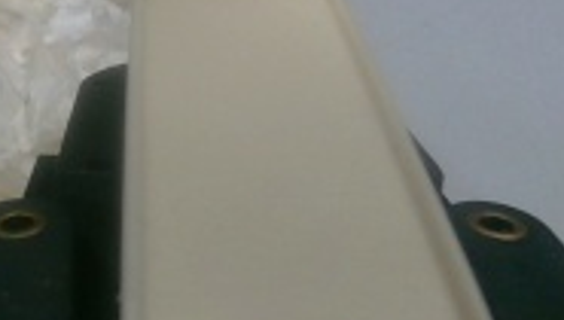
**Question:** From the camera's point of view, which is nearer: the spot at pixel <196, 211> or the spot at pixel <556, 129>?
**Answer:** the spot at pixel <196, 211>

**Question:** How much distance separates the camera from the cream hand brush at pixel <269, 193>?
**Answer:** 78 mm

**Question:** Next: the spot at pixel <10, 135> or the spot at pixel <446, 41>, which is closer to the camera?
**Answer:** the spot at pixel <10, 135>

